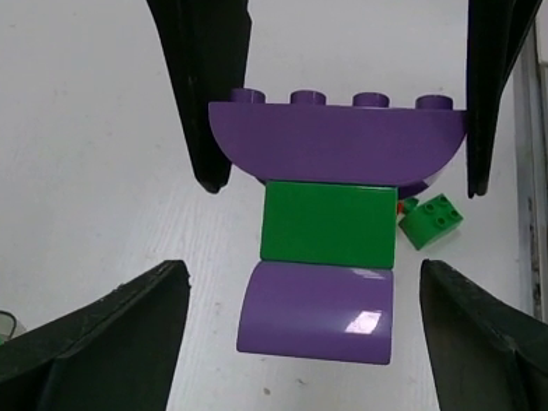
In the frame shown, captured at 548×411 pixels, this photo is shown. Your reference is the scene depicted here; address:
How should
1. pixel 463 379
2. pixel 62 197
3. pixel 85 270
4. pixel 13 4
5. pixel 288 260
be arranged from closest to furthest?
1. pixel 463 379
2. pixel 288 260
3. pixel 85 270
4. pixel 62 197
5. pixel 13 4

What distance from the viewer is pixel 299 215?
13.0 centimetres

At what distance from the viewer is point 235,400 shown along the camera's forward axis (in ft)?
1.344

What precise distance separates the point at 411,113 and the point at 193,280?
352 mm

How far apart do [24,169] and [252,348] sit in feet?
1.428

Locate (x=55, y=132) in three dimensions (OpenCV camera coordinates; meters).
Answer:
(-0.196, -0.066, 0.511)

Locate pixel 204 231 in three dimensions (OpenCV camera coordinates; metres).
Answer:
(-0.058, 0.022, 0.475)

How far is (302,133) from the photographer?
0.131m

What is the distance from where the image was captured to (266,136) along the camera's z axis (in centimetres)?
13.3

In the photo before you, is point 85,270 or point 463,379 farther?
point 85,270

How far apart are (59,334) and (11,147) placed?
0.452m

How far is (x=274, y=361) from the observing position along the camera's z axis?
0.426 m

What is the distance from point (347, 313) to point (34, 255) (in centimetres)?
39.8

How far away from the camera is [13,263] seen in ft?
1.471

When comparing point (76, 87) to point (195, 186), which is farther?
point (76, 87)

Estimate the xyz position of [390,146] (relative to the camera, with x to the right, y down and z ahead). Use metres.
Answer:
(0.027, -0.014, 0.126)

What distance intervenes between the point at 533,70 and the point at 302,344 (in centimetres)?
59.9

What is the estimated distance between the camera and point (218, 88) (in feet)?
0.487

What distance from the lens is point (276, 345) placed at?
112mm

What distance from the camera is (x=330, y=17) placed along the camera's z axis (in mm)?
616

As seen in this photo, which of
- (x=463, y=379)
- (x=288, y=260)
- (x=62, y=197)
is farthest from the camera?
(x=62, y=197)

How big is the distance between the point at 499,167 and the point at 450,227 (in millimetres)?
109

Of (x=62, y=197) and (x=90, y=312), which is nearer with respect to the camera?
(x=90, y=312)
